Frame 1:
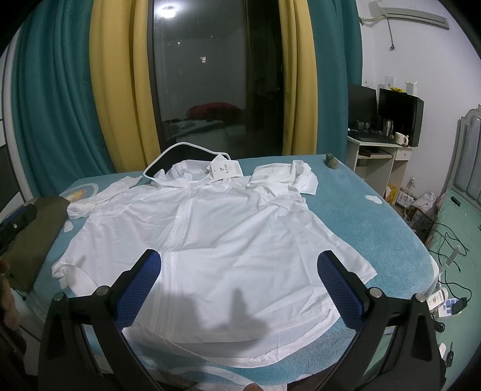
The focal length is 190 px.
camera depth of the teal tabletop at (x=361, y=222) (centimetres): 33
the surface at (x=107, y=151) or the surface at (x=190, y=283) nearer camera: surface at (x=190, y=283)
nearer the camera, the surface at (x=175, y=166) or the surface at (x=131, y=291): surface at (x=131, y=291)
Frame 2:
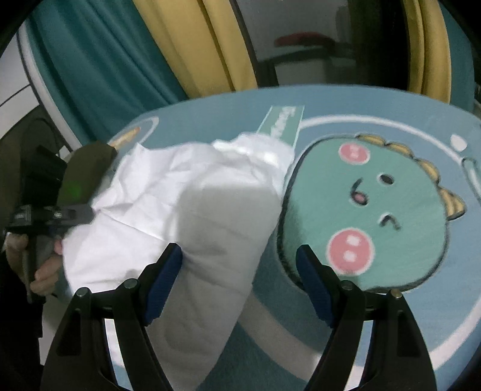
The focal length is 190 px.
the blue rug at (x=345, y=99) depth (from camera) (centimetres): 25
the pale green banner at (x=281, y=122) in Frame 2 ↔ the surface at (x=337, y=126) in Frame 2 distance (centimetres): 9
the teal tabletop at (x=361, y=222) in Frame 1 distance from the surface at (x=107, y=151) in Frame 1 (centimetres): 95
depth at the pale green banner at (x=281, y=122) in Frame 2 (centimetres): 26
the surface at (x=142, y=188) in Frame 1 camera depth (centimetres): 53
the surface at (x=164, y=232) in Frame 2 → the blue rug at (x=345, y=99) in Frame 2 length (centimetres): 34
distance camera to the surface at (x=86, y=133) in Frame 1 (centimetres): 52
